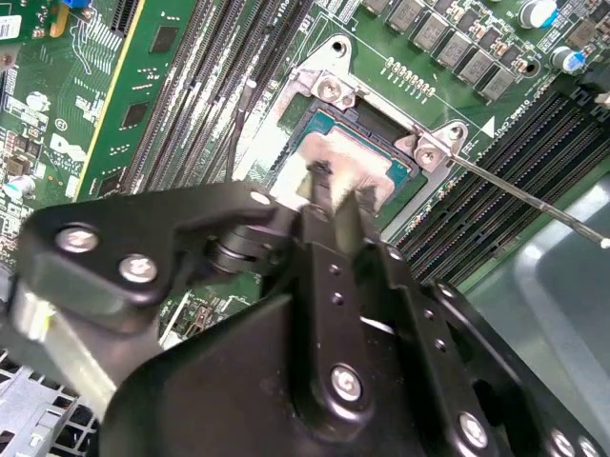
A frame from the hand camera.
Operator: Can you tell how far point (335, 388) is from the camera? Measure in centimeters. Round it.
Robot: 6 cm
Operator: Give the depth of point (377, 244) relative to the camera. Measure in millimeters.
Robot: 125 mm
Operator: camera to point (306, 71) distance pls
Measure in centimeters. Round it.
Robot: 14 cm
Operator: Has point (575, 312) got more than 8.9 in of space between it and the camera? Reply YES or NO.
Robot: NO
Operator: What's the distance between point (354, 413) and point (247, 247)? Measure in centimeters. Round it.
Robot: 6 cm
